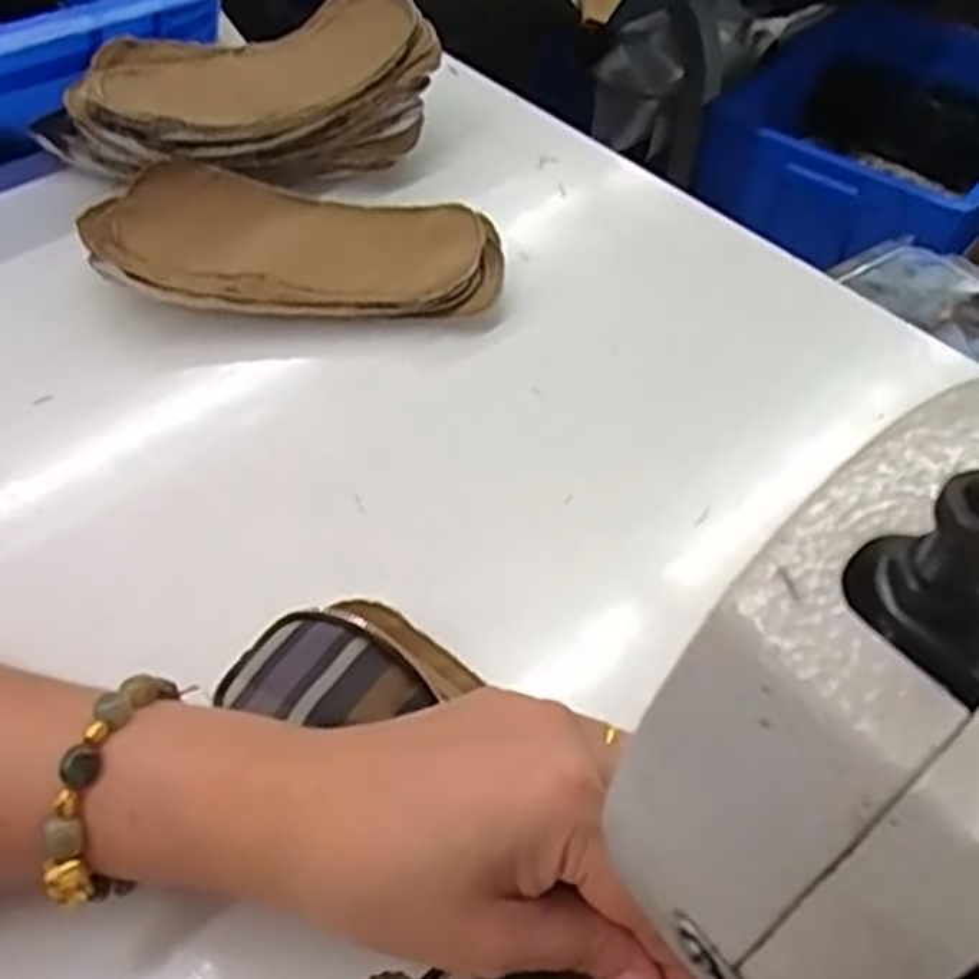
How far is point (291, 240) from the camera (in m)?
0.464
